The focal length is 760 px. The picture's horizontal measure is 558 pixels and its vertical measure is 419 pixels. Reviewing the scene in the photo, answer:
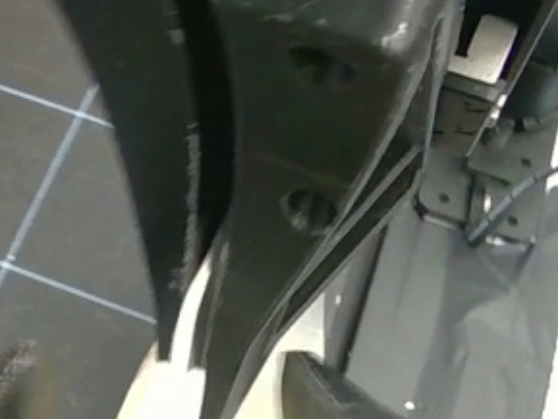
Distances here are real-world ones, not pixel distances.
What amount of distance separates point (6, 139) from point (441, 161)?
25.3 centimetres

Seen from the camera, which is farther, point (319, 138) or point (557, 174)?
point (557, 174)

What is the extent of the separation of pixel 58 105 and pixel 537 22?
0.366m

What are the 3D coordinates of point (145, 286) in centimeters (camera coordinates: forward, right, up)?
(40.9, -7.3, -4.2)

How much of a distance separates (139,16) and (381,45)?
3.0 cm

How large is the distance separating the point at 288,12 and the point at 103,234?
35.4cm

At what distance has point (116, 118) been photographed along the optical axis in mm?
114

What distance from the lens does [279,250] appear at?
12.1 cm

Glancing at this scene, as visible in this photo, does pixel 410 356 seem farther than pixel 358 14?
Yes

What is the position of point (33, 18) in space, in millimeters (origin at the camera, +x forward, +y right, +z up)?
(472, -155, 121)

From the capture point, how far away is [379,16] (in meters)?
0.078

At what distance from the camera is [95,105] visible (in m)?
0.452

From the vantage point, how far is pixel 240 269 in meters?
0.126

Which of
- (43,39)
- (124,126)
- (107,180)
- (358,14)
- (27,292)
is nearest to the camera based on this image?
(358,14)

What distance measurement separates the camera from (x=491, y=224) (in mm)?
443

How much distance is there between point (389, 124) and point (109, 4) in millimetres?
36

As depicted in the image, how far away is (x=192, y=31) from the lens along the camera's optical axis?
3.66 inches

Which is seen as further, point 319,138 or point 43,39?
point 43,39

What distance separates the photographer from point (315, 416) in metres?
0.108

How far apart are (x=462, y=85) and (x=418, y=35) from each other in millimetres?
49

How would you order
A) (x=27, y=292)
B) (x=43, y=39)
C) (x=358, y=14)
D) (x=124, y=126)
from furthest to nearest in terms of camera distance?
(x=43, y=39)
(x=27, y=292)
(x=124, y=126)
(x=358, y=14)

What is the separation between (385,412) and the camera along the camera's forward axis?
107mm

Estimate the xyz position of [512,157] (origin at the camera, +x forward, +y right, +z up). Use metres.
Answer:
(0.463, 0.134, 0.029)
